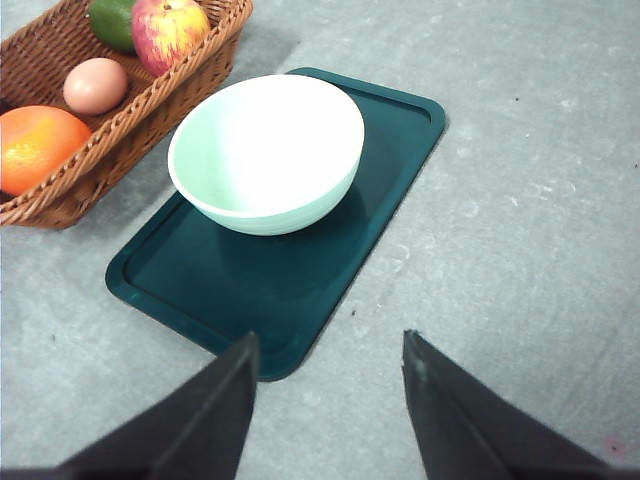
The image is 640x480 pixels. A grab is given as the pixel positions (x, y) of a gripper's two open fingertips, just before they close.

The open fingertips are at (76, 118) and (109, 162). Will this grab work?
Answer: No

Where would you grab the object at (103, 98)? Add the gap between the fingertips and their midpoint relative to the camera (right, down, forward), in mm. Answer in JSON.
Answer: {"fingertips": [[53, 114], [149, 88]], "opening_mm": 89, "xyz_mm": [-207, -126, 415]}

